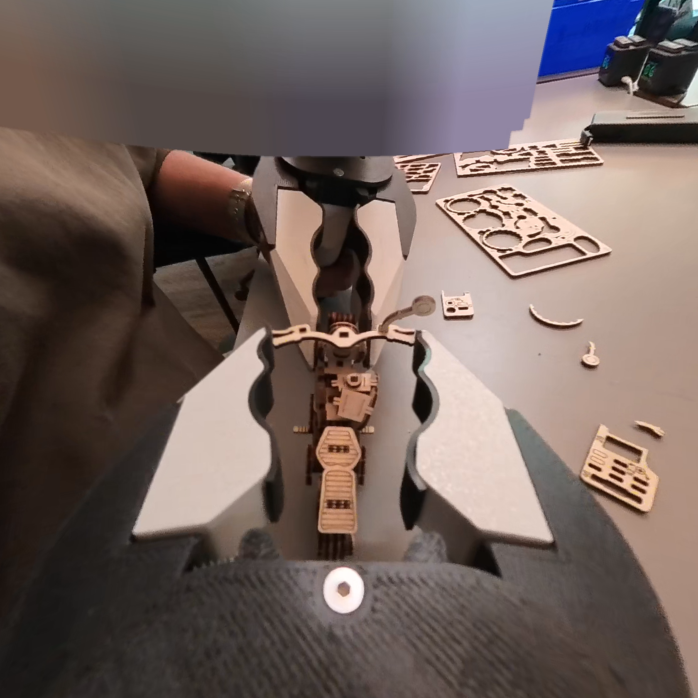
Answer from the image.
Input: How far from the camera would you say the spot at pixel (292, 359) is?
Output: Approximately 25.3 cm
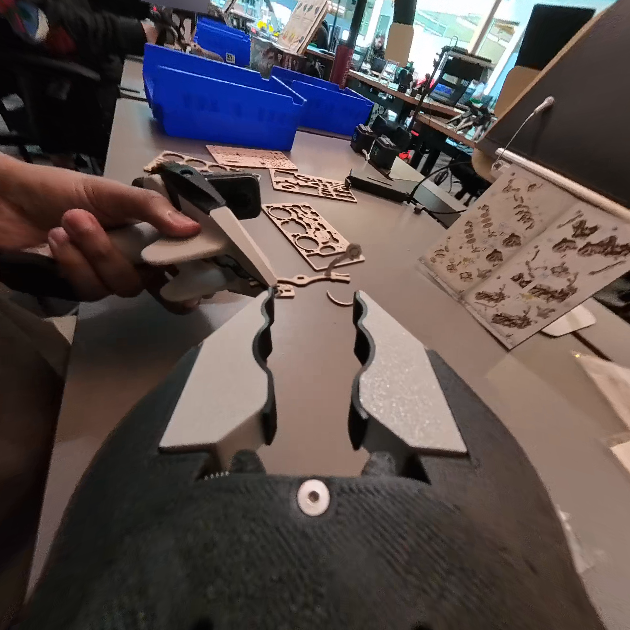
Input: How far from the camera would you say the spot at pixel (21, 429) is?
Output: Approximately 15.6 cm
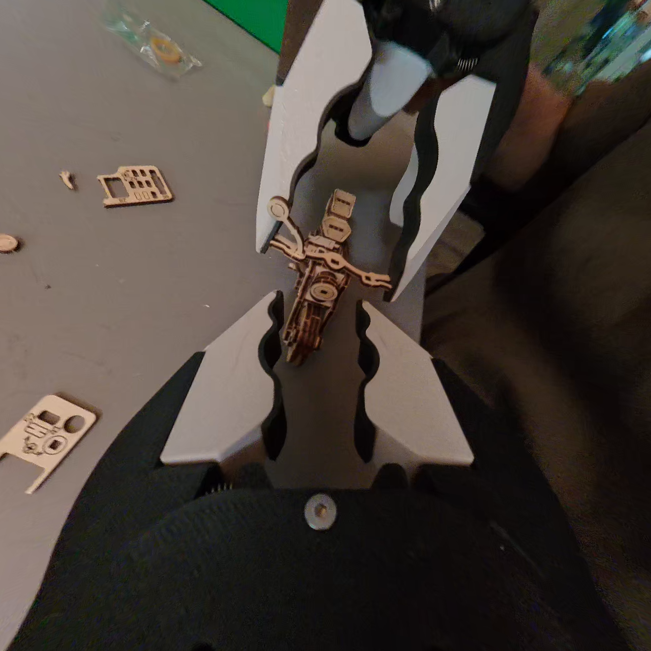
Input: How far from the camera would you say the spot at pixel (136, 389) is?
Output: Approximately 13.4 cm
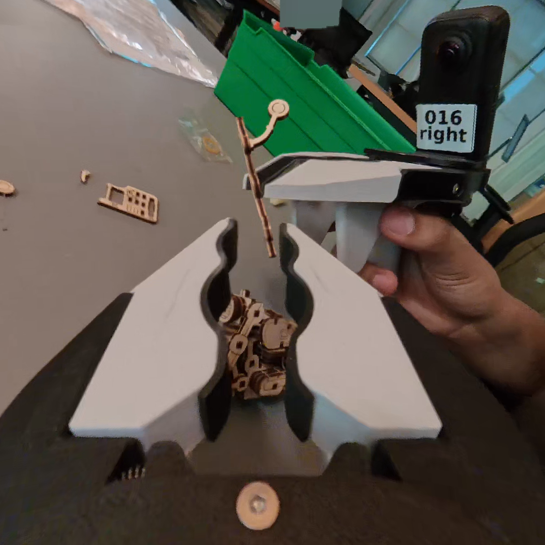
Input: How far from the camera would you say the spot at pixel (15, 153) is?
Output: Approximately 20.5 cm
